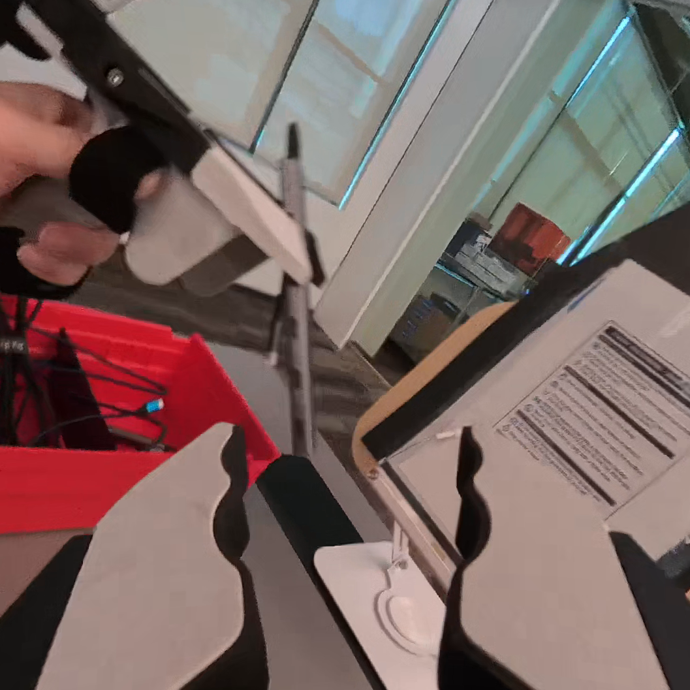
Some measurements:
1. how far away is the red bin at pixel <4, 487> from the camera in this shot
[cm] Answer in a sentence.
I'd say 35.8 centimeters.
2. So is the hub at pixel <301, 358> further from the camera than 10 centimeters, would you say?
yes
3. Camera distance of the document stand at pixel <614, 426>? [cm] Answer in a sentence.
It's about 42.6 centimeters away.
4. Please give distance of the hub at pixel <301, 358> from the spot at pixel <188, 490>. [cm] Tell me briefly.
About 13.2 centimeters.
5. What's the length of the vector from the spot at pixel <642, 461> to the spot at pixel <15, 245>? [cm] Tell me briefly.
Around 43.3 centimeters, point to point.
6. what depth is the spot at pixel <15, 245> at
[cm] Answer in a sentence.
It's about 25.1 centimeters away.
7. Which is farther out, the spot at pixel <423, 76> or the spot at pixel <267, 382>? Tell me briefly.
Farther: the spot at pixel <423, 76>
